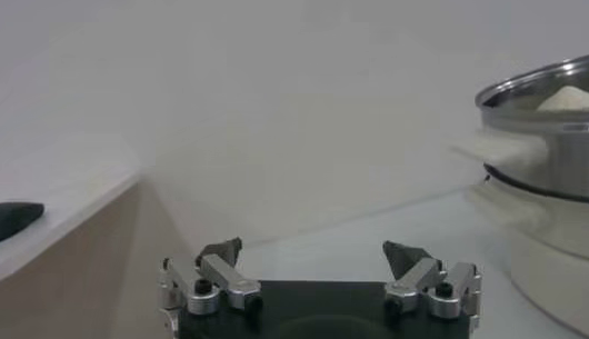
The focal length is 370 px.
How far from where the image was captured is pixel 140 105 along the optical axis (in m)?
0.636

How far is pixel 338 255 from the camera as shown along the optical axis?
597 millimetres

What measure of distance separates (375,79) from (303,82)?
123 millimetres

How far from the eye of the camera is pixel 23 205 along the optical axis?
48.8cm

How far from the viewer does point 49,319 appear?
76.4 cm

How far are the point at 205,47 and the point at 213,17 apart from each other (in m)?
0.051

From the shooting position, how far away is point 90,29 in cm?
60.0

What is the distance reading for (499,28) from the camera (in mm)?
602

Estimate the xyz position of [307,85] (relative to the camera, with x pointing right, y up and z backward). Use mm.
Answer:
(22, 146, -627)

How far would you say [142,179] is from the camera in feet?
2.219

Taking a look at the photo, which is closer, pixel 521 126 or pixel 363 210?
pixel 521 126

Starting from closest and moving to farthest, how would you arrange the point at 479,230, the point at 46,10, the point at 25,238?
the point at 25,238, the point at 479,230, the point at 46,10

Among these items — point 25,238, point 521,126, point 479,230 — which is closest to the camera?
point 521,126

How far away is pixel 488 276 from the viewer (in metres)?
0.448

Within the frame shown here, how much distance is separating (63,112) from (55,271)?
322 mm

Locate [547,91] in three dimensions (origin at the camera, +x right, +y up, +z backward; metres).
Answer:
(0.306, 0.094, -0.431)

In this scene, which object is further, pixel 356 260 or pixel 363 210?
pixel 363 210

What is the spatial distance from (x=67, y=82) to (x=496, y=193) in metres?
0.671

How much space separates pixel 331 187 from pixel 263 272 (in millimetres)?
195

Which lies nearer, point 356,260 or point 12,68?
point 356,260

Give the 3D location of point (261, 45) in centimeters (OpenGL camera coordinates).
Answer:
(-5.5, 20.9, -60.7)

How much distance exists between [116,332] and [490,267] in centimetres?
72.8

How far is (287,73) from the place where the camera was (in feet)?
2.038
